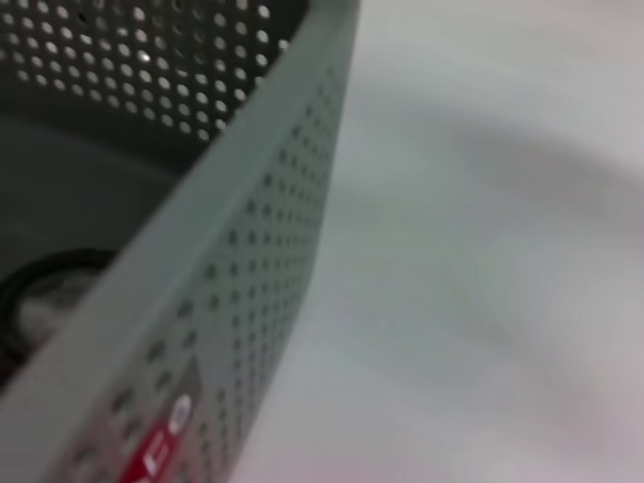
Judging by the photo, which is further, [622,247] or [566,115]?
[566,115]

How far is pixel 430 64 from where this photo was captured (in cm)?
42.0

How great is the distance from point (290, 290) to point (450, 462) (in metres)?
0.093

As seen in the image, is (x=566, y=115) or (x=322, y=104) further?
(x=566, y=115)

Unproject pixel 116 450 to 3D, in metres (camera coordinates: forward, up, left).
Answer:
(0.107, -0.035, 0.034)

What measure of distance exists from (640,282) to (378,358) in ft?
0.475

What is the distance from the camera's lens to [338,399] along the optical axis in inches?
9.82

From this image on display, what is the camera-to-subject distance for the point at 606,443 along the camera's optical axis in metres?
0.250

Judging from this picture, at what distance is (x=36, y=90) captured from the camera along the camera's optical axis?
308mm

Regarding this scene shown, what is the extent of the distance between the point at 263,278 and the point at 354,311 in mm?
117

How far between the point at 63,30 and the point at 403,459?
0.774ft

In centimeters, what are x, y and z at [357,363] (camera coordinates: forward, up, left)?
(26.1, -5.0, -1.8)

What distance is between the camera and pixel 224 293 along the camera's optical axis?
136 millimetres

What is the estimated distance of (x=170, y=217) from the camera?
0.096 meters

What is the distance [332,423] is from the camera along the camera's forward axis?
0.243m

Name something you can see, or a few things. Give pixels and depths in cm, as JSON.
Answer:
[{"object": "grey-green storage bin", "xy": [261, 253], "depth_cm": 15.6}]

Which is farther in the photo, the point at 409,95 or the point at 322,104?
the point at 409,95

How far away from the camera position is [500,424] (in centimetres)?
24.6
